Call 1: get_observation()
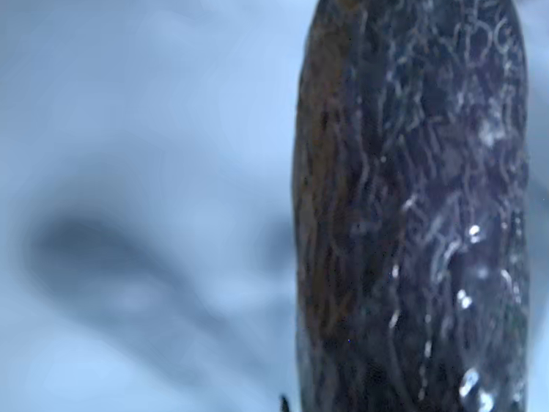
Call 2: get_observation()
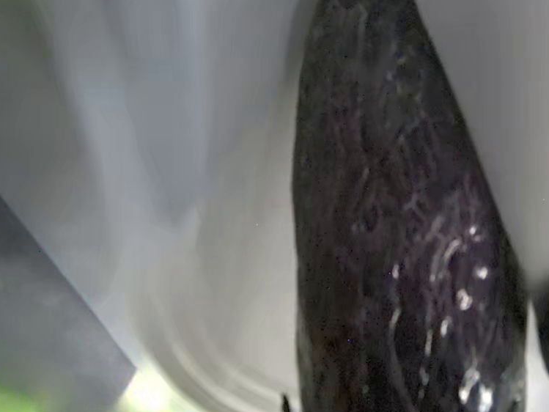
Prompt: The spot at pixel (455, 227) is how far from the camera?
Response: approximately 7.2 centimetres

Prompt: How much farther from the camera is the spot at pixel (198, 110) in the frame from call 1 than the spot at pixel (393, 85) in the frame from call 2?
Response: 20.8 centimetres

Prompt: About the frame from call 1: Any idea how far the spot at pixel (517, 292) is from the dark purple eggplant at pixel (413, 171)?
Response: approximately 2.5 centimetres

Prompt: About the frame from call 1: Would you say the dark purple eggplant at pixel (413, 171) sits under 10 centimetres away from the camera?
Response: yes

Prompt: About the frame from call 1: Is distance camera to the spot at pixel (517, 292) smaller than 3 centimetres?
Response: no

